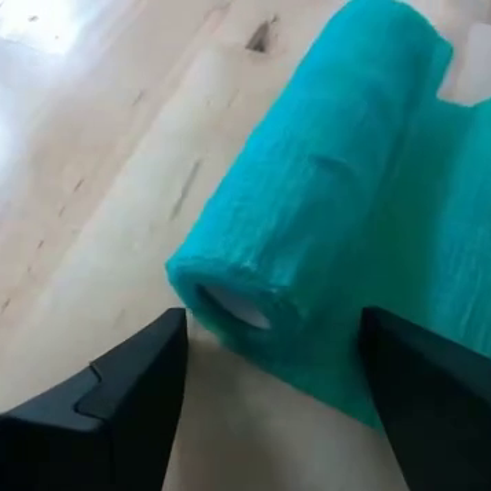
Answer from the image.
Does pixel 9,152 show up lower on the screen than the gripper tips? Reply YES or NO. NO
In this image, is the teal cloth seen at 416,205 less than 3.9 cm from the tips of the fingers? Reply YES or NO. NO
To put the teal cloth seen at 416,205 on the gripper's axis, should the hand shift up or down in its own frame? up
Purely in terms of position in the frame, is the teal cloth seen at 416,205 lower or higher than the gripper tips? higher
